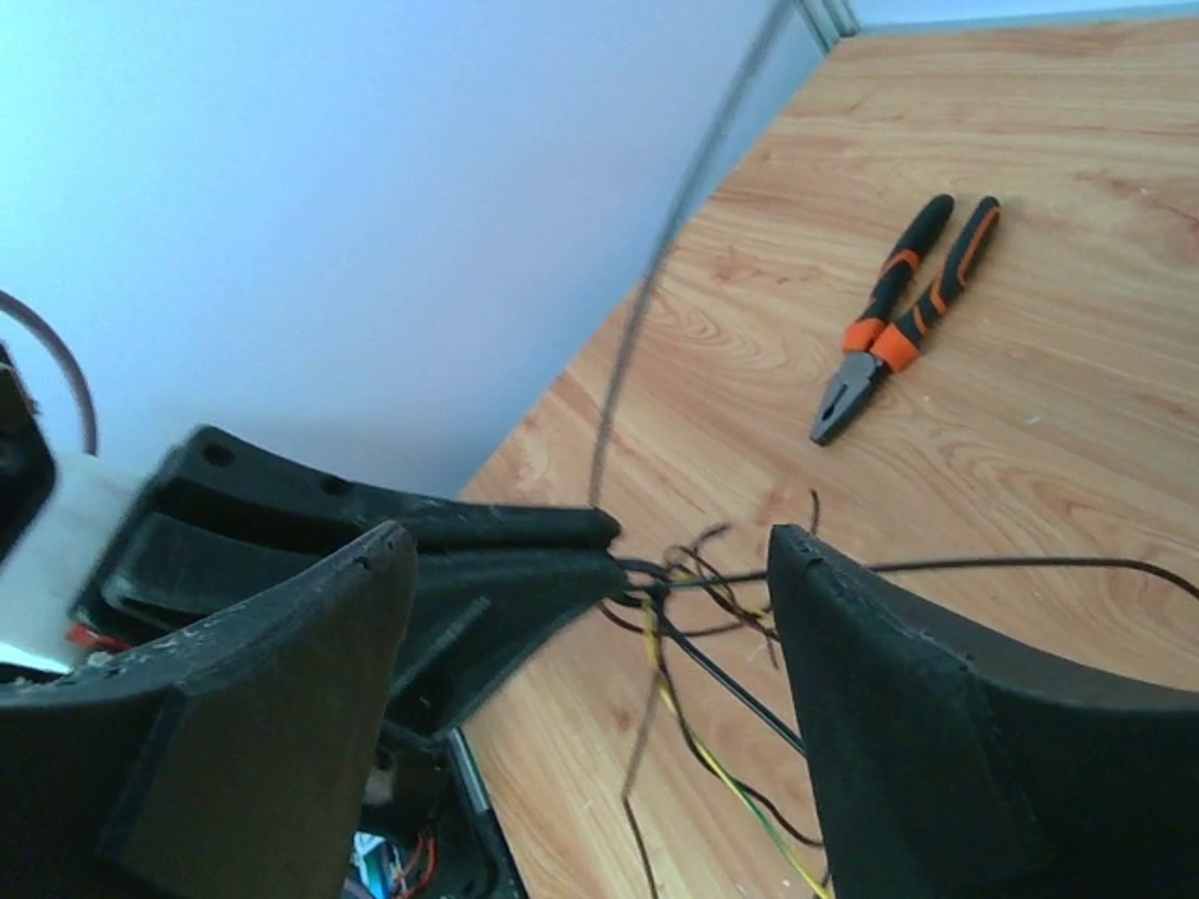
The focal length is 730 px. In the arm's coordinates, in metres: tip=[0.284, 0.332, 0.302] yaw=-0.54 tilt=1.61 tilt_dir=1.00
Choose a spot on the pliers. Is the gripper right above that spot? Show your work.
Pliers: pixel (881, 347)
Where the gripper would land: (991, 841)
Gap right in the image ≈ 0.038 m (measured in the arm's xy plane; from this camera angle, the point appears left of the landing spot)
Gap up in the image ≈ 0.278 m
Image right, in the arm's axes = (cos(yaw), sin(yaw)) = (cos(-0.54), sin(-0.54)) = (0.858, -0.514)
Image up, in the arm's axes = (-sin(yaw), cos(yaw)) = (0.514, 0.858)
Move = gap right × image right + gap up × image up = 0.038 × (0.858, -0.514) + 0.278 × (0.514, 0.858) = (0.175, 0.219) m
Goal = tip + move = (0.284, 0.332) + (0.175, 0.219) = (0.459, 0.551) m
Length of the move = √(0.175² + 0.219²) = 0.280 m
Lined up (within 0.02 m)? 0.280 ≥ 0.02, so no
